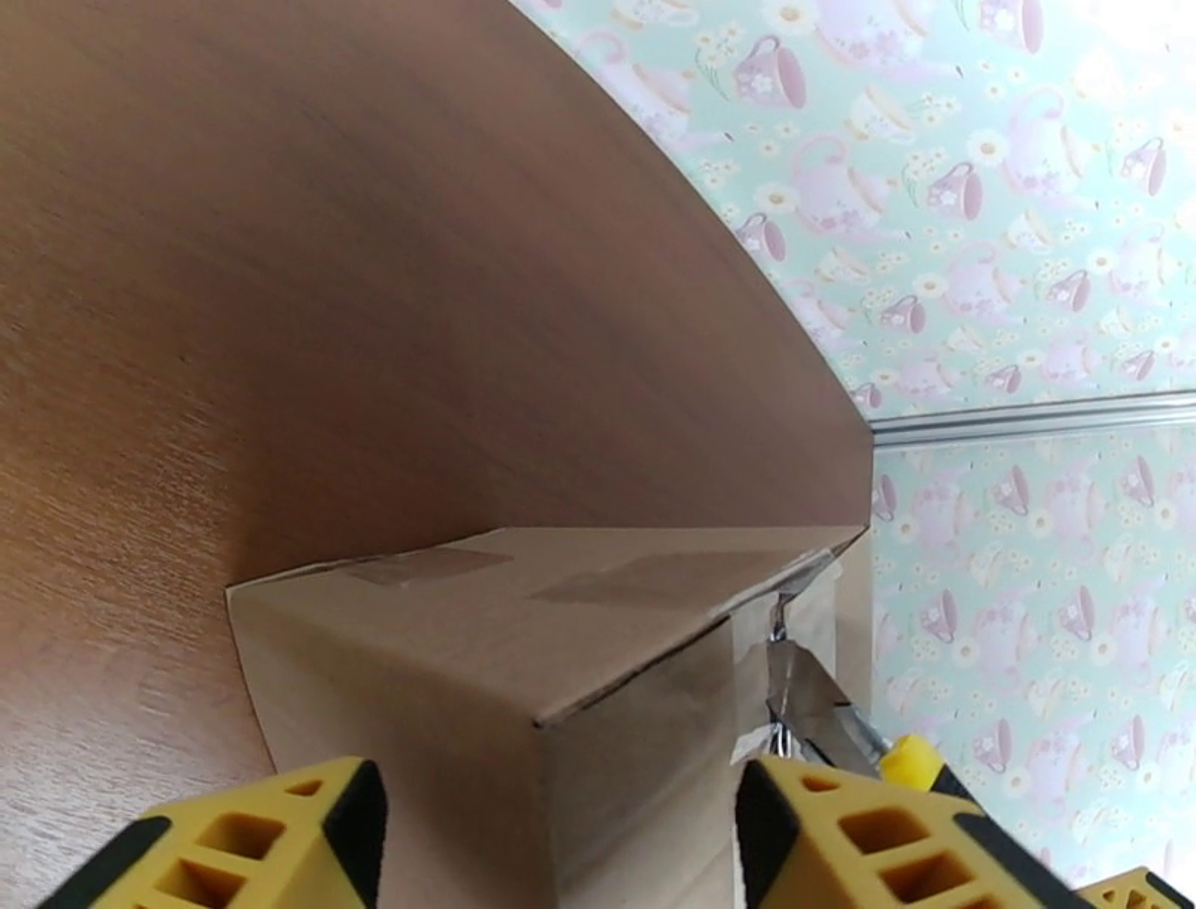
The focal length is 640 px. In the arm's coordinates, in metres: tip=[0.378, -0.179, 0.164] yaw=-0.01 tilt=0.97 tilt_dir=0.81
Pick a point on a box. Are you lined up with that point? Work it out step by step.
Box: pixel (553, 692)
Where the gripper would land, going straight down: (581, 780)
Error right in the picture ≈ -0.008 m
Error up in the picture ≈ 0.016 m
Picture right, in the arm's axes = (cos(yaw), sin(yaw)) = (cos(-0.01), sin(-0.01)) = (1.000, -0.010)
Picture up, in the arm's axes = (-sin(yaw), cos(yaw)) = (0.010, 1.000)
Move = error right × picture right + error up × picture up = -0.008 × (1.000, -0.010) + 0.016 × (0.010, 1.000) = (-0.008, 0.016) m
New position = tip + move = (0.378, -0.179) + (-0.008, 0.016) = (0.370, -0.163) m
Distance to move = √((-0.008)² + 0.016²) = 0.018 m
Lined up (within 0.02 m)? 0.018 < 0.02, so yes
